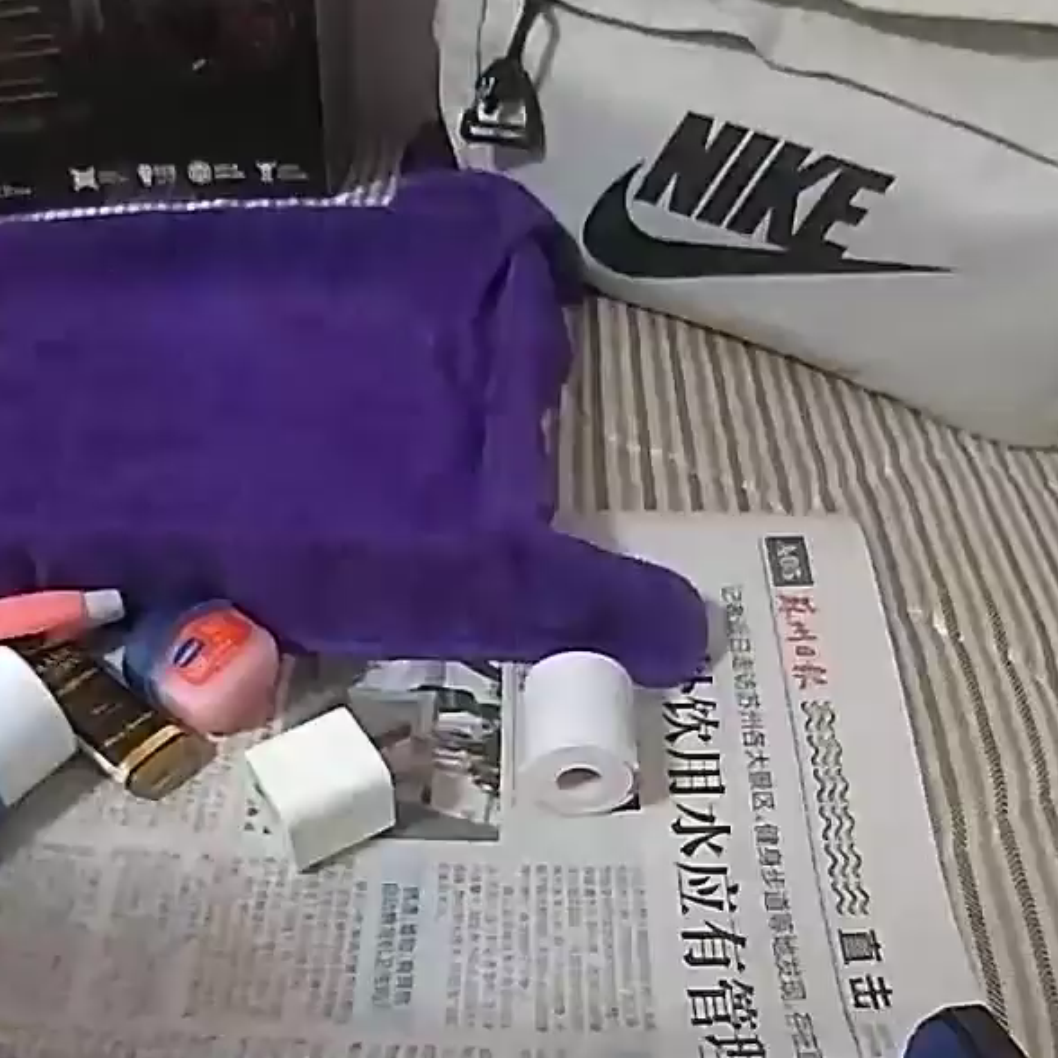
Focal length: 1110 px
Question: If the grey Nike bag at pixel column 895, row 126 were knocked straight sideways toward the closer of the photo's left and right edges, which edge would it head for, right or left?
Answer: right

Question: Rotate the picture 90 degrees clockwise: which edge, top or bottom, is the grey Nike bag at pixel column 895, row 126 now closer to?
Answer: bottom

